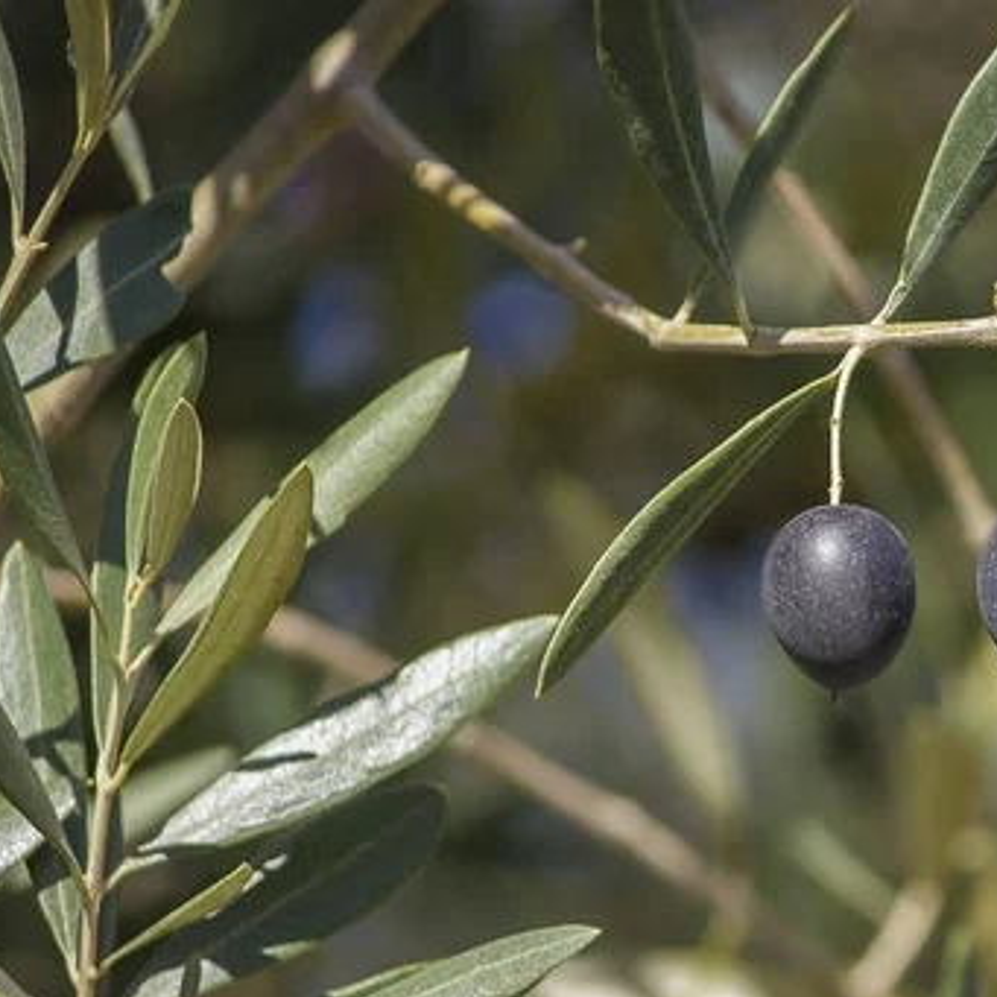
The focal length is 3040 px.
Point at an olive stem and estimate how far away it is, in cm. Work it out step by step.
Position in the image: (837, 419)
Edges: (831, 504), (855, 346)
Apparent size = √((855 − 831)² + (504 − 346)²) = 160 px
True size ≈ 1.7 cm
Distance from the camera = focal length × true size ÷ apparent size = 3040 × 1.7 ÷ 160 = 32.3 cm
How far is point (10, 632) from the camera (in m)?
0.347
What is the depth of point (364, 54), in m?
0.371
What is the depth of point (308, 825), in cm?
35.2
